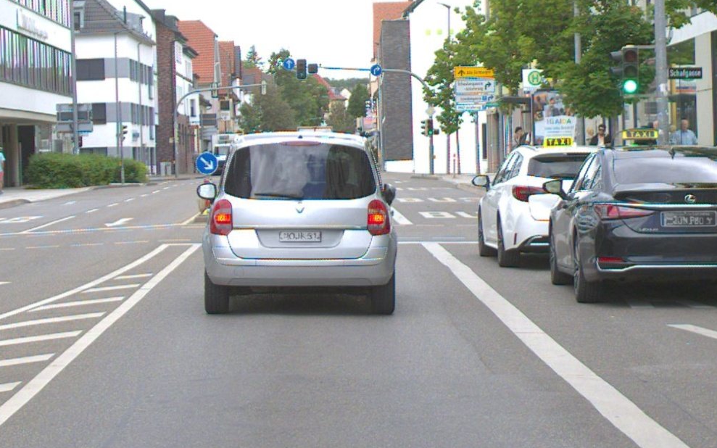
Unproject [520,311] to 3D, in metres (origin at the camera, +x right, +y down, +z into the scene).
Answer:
(1.42, 0.76, 21.72)

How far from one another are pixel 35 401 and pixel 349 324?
20.7 ft

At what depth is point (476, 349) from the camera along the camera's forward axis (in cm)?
1759

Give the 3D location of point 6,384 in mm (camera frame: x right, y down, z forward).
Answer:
(-2083, 946, 14743)

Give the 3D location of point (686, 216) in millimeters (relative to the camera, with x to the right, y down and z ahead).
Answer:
(2878, -67, 21806)

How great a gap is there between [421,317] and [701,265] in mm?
2725

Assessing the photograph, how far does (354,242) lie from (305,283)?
0.53 meters

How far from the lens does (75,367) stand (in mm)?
15860

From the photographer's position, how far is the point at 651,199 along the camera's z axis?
22181 millimetres

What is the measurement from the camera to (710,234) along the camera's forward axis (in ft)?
71.9

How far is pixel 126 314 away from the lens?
68.3ft

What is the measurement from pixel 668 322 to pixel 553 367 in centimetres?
439

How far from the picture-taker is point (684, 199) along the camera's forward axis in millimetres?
21841

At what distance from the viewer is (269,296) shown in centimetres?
2107

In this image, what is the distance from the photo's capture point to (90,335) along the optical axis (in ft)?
60.6

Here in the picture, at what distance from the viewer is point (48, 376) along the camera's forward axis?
15.3 m
